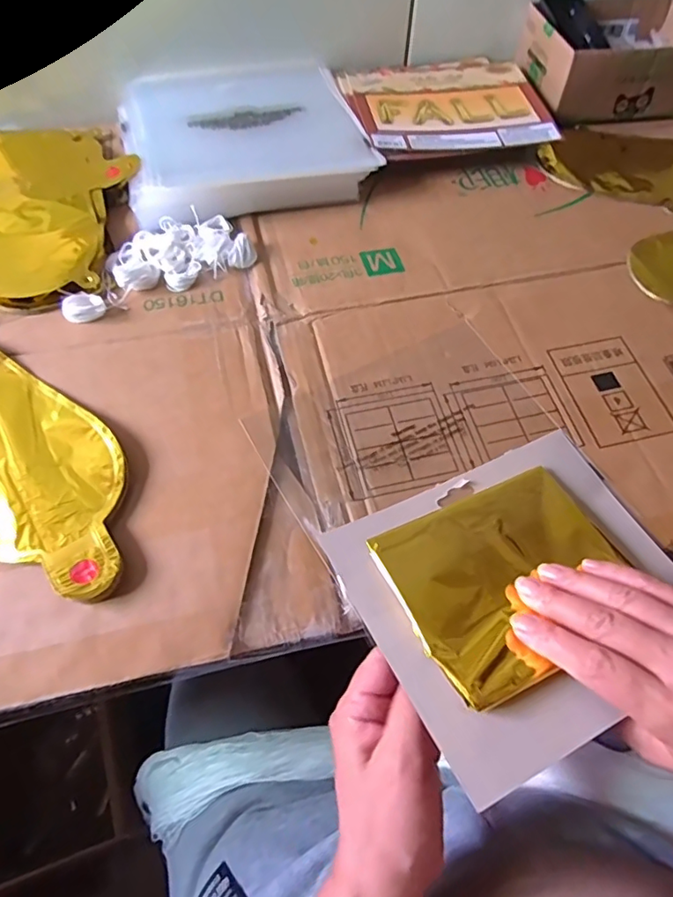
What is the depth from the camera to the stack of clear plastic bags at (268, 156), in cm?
55.3
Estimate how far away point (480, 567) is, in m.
0.320
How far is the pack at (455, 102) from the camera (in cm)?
58.0
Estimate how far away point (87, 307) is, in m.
0.425
